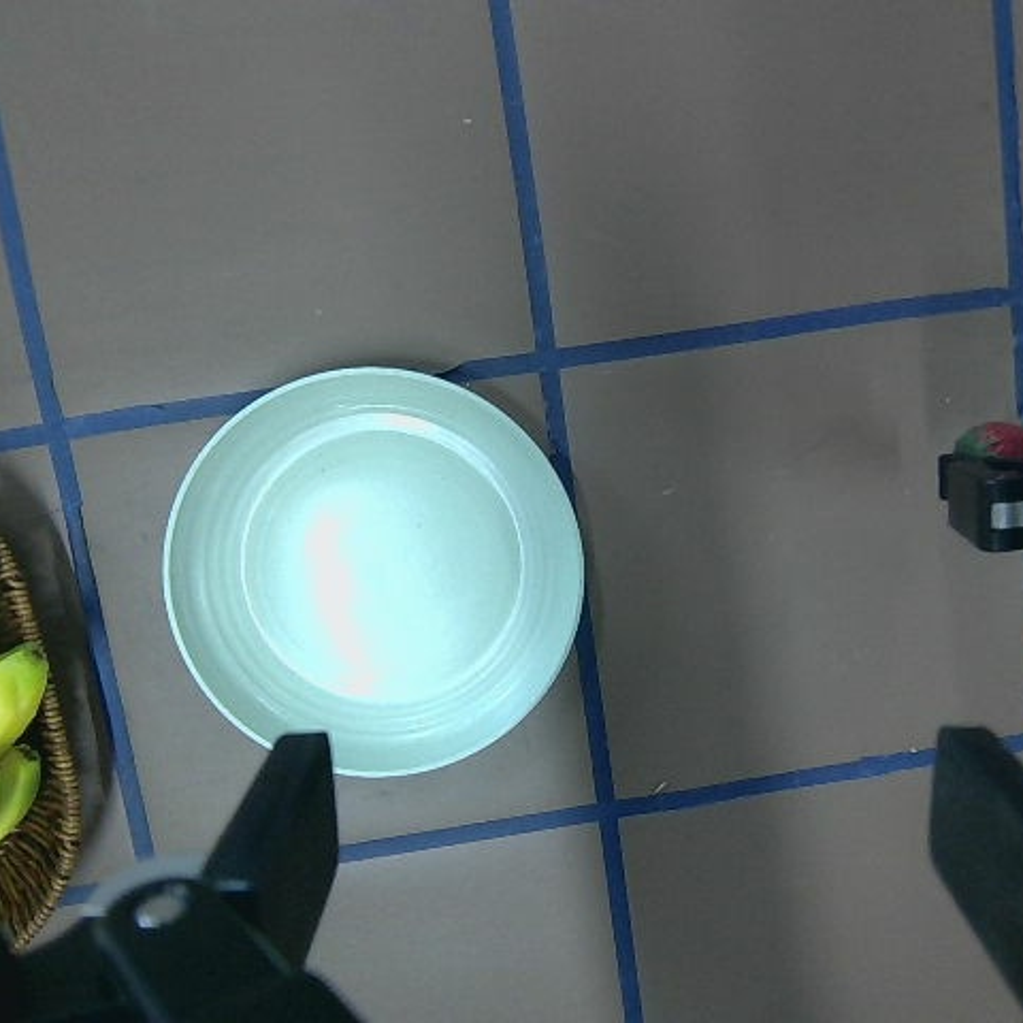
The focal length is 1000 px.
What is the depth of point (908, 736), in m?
0.53
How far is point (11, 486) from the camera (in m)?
0.47
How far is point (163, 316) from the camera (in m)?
0.47
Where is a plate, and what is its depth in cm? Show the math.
Pixel: (376, 538)
Edges: (165, 572), (582, 572)
Size in the image = 582 - 165 = 417 px
Physical size ≈ 19.6 cm
Distance from the camera = focal length × physical size / size in the image = 1000 × 19.6 / 417 = 47.0 cm
